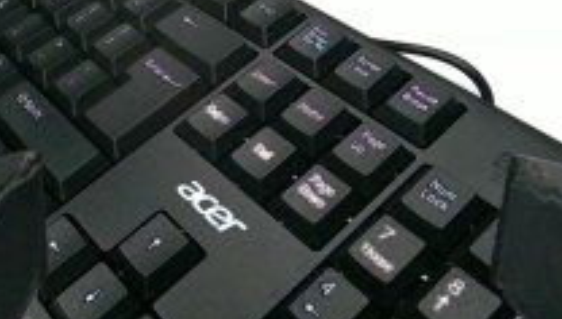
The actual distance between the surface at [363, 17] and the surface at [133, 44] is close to 3 inches.
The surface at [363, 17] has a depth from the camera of 8 inches.
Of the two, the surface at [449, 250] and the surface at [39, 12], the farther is the surface at [39, 12].
